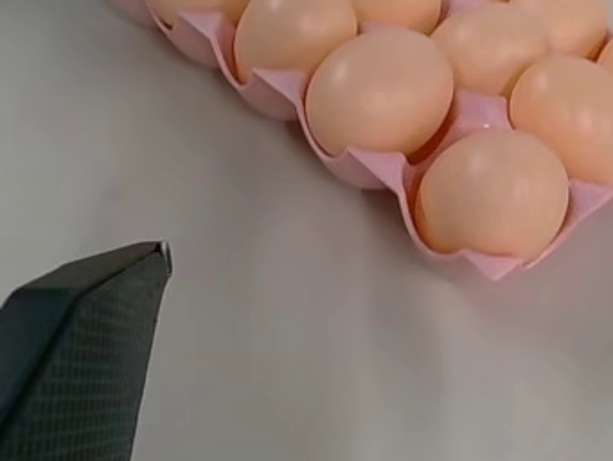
Which one is closer to the lens, point [144, 371] or the pink egg carton at [484, 263], in this image?
Options: the pink egg carton at [484, 263] | point [144, 371]
point [144, 371]
Tell me the distance from the viewpoint to point [315, 108].
Options: 8.5 in | 5.1 in
8.5 in
Depth to point [342, 96], please.
Options: 3.5 in | 8.2 in | 5.3 in | 2.2 in
8.2 in
Please report the distance between the lens and point [320, 6].
Options: 5.0 in | 9.1 in
9.1 in
What's the distance from my viewpoint to point [398, 4]?
Options: 19.7 in | 2.4 in | 4.9 in | 9.8 in
9.8 in
I want to know how far point [466, 328] is from the camera.
Options: 4.0 in | 8.3 in
8.3 in
If I'm looking through this camera, how far away is point [11, 334]?
Options: 19.8 in | 2.8 in | 5.4 in | 10.4 in
2.8 in
